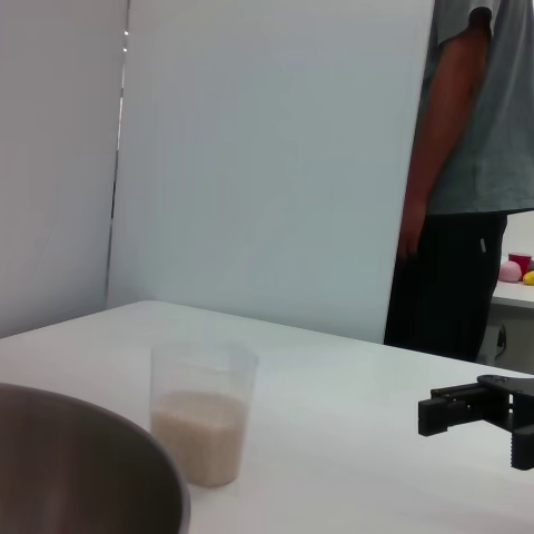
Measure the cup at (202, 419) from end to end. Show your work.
Real span ≈ 9.6 cm
Edge pixels: (200, 485), (205, 344)
Span in pixels = √((205 - 200)² + (485 - 344)²) = 141 px
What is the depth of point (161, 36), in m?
0.877
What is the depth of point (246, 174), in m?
0.878
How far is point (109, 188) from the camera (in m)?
0.902
